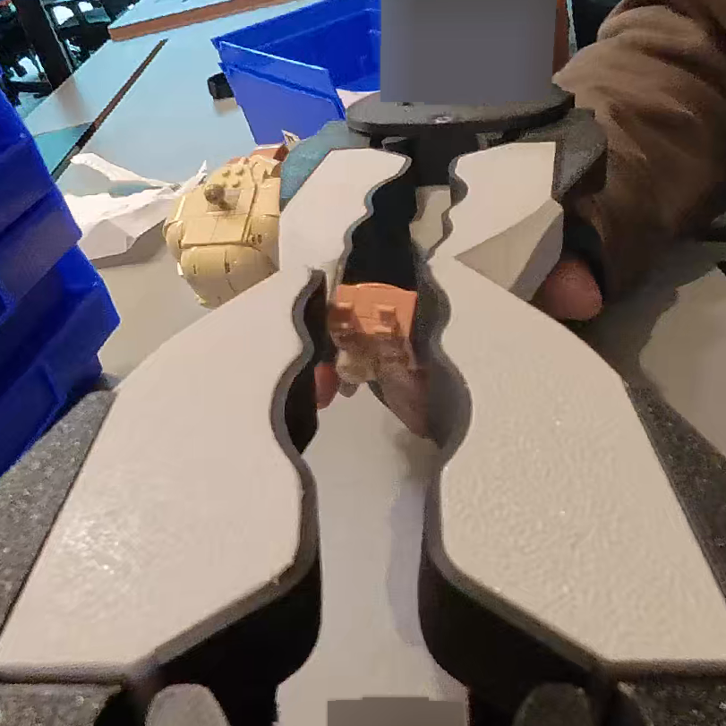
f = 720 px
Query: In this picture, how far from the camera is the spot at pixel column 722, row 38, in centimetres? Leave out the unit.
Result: 36.2
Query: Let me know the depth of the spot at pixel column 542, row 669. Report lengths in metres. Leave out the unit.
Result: 0.067
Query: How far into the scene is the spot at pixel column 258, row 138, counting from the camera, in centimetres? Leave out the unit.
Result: 83.1
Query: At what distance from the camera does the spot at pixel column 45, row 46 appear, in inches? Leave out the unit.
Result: 55.3
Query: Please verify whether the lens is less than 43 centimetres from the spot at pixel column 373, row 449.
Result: Yes.
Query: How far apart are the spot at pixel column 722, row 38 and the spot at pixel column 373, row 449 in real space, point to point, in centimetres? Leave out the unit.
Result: 28.1
